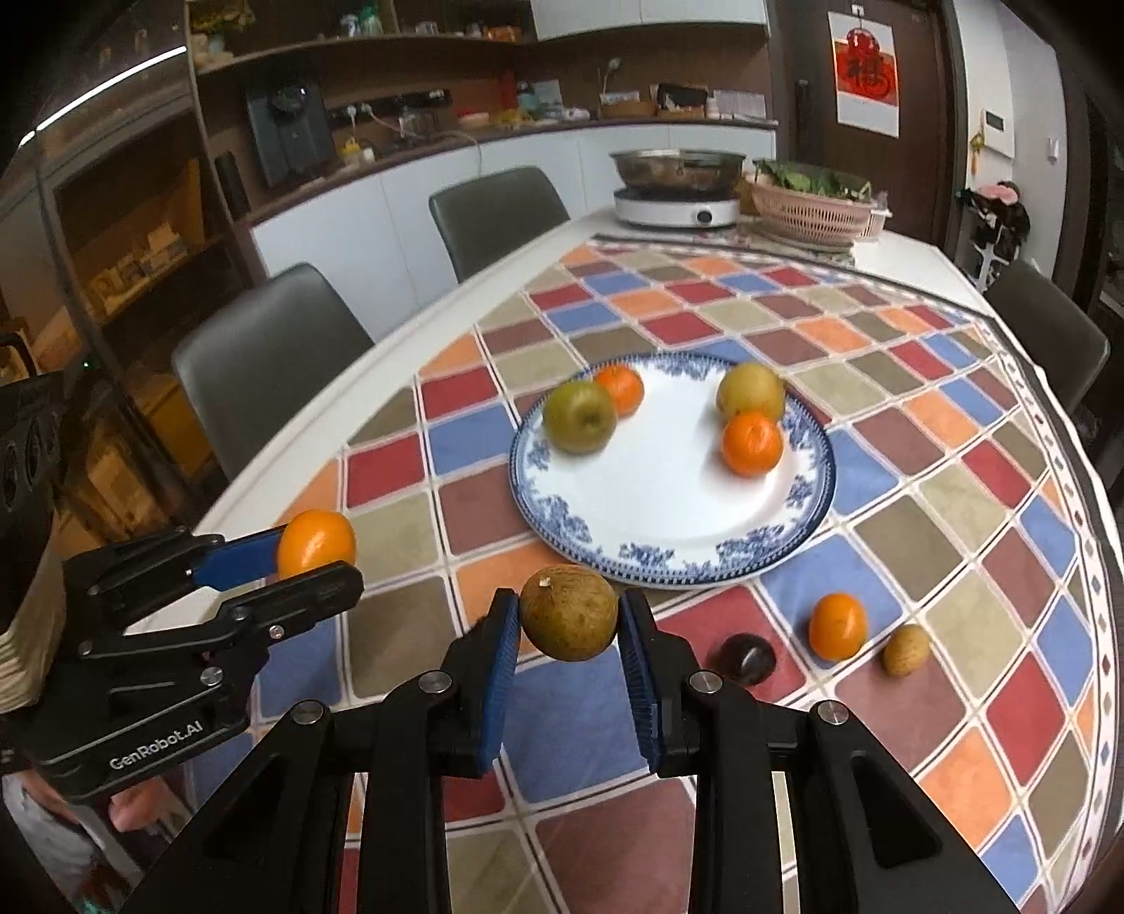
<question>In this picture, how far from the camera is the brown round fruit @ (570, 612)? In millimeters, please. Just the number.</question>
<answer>99</answer>
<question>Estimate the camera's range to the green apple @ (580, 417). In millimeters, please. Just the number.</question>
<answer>269</answer>
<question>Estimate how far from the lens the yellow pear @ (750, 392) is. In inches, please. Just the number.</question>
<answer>10.2</answer>
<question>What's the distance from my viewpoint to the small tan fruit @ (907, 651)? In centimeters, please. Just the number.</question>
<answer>14.8</answer>
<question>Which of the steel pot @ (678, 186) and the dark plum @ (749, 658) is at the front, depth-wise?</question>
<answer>dark plum</answer>
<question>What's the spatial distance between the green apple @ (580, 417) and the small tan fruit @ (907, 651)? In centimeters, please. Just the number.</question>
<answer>23.0</answer>
